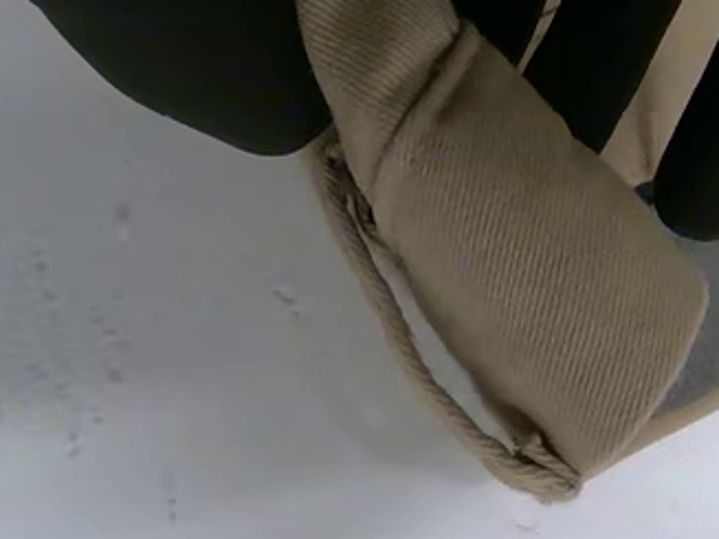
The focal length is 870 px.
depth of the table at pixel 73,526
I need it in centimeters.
14.6
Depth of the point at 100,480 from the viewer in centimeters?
14.7
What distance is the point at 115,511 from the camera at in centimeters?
14.8
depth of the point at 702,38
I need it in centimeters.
18.5
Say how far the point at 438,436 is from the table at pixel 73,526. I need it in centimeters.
6.3
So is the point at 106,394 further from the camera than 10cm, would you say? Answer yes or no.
Yes
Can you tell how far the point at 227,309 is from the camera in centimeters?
15.2
